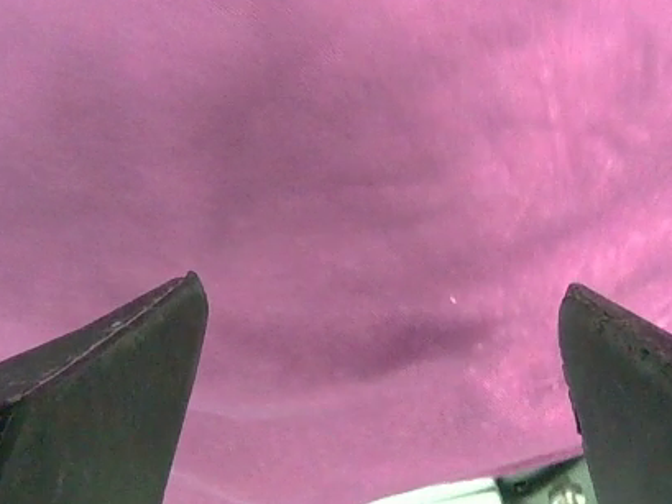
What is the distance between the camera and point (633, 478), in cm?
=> 10.2 centimetres
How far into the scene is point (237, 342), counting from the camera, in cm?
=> 20.8 centimetres
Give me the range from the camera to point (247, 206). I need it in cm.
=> 17.2 centimetres
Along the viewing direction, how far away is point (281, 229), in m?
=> 0.178 metres
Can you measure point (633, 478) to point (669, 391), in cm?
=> 2.2 centimetres
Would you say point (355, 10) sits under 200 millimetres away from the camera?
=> yes
